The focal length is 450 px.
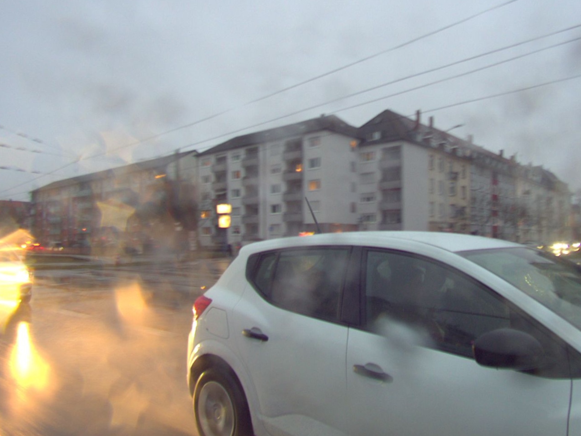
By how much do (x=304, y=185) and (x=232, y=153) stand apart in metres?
15.4

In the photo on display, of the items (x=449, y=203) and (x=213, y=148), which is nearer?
(x=449, y=203)

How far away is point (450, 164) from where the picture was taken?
220 feet

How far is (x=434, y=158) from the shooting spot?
205ft

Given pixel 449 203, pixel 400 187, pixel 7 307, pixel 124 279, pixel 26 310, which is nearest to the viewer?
pixel 26 310

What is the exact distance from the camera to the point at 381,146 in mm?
58482

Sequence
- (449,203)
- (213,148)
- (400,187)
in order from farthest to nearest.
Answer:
(213,148) → (449,203) → (400,187)

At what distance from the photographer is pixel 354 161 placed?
60.1m

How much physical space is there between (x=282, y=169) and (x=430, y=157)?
2089 centimetres

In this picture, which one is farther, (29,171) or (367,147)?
(367,147)

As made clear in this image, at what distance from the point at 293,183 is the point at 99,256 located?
2608cm

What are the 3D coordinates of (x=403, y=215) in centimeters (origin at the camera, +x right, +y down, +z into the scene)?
(1427, -33, 5587)

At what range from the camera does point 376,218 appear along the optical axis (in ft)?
192

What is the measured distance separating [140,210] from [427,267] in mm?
73248

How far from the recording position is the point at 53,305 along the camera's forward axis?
1092 cm

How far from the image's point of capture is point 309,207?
57567 mm

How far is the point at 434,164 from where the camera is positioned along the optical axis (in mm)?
62511

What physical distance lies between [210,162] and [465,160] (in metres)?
40.0

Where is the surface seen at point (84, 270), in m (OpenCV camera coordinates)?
(-11.95, 3.00, 27.59)

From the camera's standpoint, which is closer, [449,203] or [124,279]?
[124,279]

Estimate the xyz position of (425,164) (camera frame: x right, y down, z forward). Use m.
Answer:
(18.37, -7.02, 60.60)

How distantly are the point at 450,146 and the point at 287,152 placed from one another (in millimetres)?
25804

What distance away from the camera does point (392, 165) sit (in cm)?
5648
